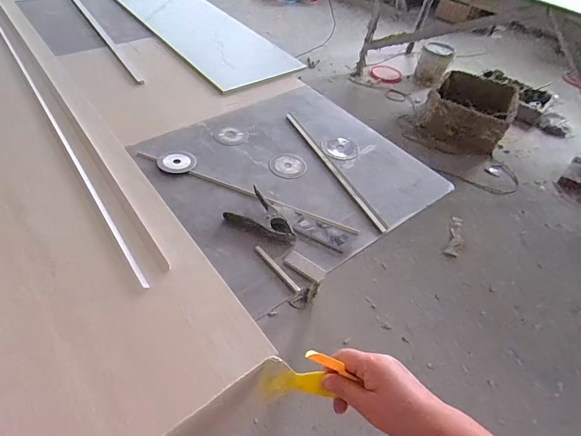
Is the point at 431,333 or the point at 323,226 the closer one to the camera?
the point at 323,226

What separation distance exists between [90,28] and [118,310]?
129.1 cm

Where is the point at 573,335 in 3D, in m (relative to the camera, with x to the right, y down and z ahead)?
(1.213, 0.508, 1.658)

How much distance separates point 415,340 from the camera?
1496mm

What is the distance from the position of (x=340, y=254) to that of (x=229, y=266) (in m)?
0.235

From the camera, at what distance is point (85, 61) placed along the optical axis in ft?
3.531

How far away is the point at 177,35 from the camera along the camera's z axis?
1.311 m

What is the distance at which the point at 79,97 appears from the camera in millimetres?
652

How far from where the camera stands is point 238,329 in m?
0.403

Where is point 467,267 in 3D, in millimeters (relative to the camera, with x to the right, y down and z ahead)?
(833, 233, 1782)

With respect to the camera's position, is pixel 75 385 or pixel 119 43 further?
pixel 119 43

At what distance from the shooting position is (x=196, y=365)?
37.4 centimetres

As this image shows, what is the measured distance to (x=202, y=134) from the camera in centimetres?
96.7

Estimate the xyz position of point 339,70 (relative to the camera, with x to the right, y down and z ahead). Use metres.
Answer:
(0.345, -1.074, 2.643)

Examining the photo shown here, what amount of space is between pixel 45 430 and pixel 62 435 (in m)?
0.017

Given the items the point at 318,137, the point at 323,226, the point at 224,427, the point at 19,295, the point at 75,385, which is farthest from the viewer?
the point at 224,427

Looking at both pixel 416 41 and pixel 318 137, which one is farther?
pixel 416 41

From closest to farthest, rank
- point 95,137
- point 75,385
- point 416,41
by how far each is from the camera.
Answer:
point 75,385 < point 95,137 < point 416,41

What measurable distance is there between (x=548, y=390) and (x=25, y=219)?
183.0 cm

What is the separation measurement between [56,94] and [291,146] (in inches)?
21.90

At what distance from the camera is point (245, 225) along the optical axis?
2.510 feet

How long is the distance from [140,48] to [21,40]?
1.670ft

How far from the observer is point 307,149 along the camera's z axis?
97.4cm
